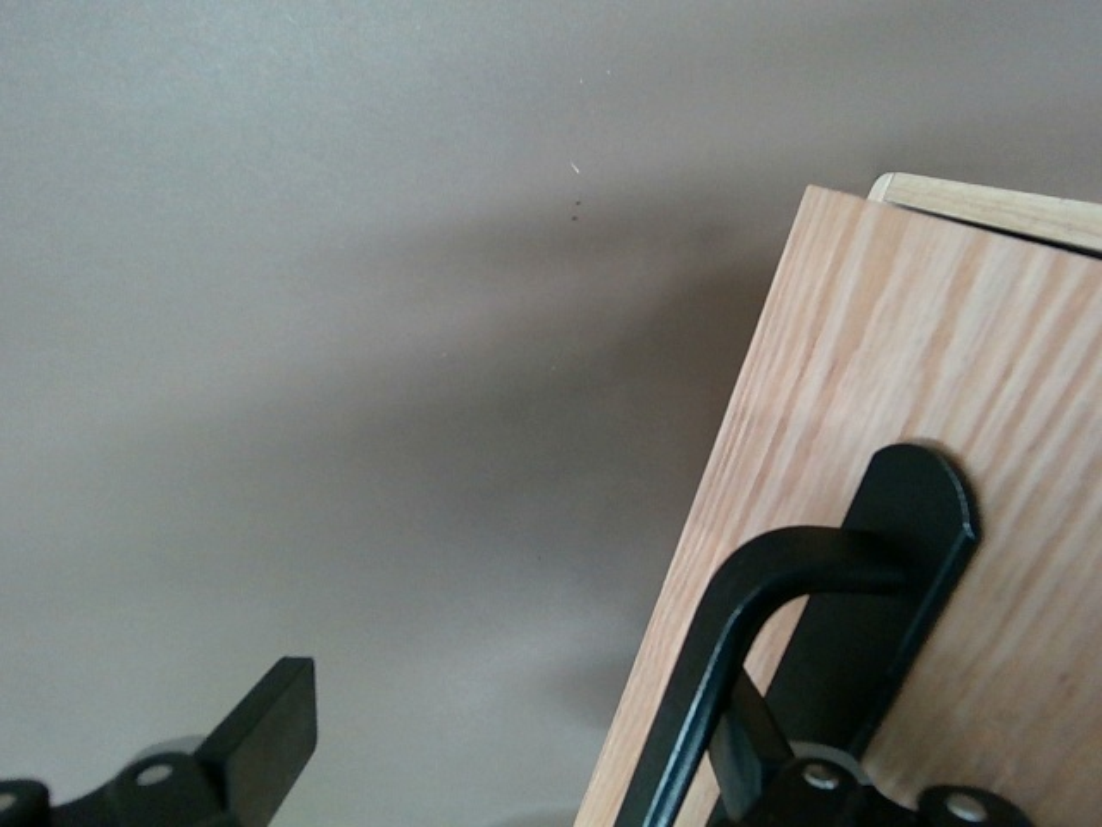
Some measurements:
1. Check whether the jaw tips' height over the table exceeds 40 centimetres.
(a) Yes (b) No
b
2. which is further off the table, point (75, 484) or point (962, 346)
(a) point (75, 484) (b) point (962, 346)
b
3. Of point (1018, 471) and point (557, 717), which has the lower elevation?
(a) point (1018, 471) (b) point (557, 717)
b
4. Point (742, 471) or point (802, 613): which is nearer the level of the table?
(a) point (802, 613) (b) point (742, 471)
b
